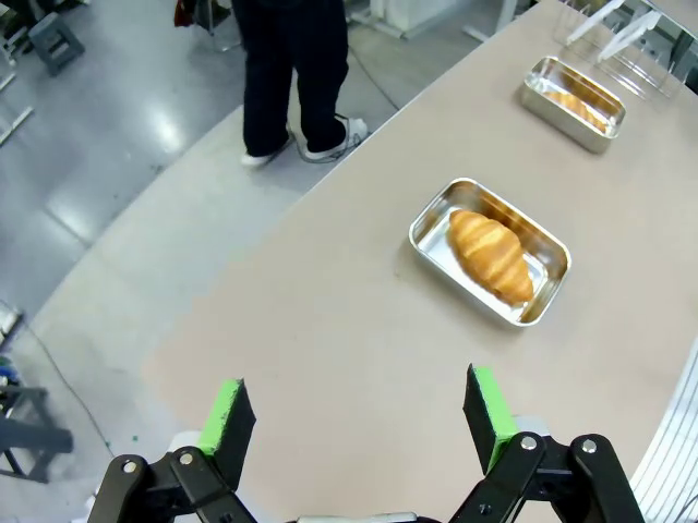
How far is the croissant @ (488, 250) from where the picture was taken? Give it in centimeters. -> 45.6cm
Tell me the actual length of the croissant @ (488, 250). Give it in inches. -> 5.8in
